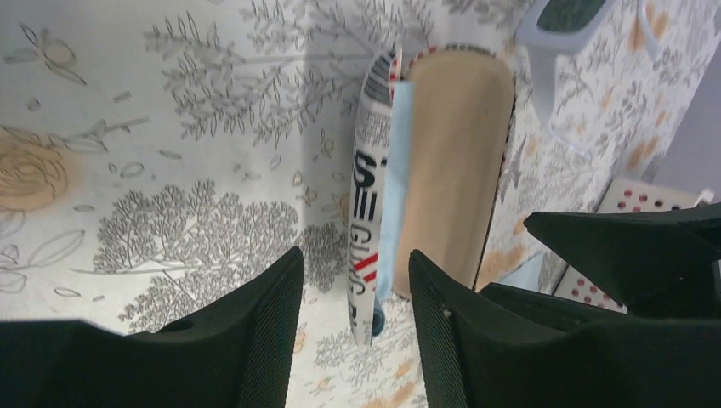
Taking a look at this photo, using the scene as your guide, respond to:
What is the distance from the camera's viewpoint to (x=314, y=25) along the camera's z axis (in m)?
0.161

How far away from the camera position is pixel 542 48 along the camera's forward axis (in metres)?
0.229

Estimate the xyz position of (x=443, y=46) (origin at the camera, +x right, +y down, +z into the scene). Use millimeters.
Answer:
(46, -92, 208)

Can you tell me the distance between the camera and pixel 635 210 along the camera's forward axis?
1.360 ft

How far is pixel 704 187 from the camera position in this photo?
1.723 feet

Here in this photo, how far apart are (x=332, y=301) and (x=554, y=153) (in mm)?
243

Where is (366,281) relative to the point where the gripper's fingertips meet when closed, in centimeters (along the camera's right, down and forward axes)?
(0.4, 1.6, 2.5)

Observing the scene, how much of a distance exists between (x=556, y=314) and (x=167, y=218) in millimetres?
170

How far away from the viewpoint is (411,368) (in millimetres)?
338

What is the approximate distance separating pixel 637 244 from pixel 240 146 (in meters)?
0.213

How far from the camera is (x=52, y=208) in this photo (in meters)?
0.132

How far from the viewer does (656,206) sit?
1.306 ft

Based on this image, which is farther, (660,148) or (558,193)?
(660,148)

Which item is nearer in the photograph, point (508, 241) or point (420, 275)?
point (420, 275)

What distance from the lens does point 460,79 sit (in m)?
0.175

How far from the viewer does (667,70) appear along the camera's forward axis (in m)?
0.403

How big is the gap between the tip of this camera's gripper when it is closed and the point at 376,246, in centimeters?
1.8

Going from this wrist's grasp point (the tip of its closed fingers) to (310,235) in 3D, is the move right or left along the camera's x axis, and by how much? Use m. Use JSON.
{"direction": "left", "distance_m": 0.027}

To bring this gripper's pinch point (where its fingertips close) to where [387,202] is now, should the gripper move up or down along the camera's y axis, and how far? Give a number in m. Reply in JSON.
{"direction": "up", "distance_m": 0.021}

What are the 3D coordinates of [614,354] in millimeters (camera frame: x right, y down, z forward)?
(24, 14, 35)

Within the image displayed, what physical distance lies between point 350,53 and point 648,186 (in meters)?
0.405

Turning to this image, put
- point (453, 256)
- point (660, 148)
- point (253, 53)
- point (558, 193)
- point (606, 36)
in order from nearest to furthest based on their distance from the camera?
point (253, 53), point (453, 256), point (606, 36), point (558, 193), point (660, 148)

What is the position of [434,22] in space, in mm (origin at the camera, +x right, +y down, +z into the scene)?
(39, -101, 197)

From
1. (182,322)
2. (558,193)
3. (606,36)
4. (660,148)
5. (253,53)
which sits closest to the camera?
(182,322)

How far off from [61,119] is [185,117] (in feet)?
0.129

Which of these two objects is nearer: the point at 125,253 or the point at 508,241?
the point at 125,253

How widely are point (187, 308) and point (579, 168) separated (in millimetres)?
377
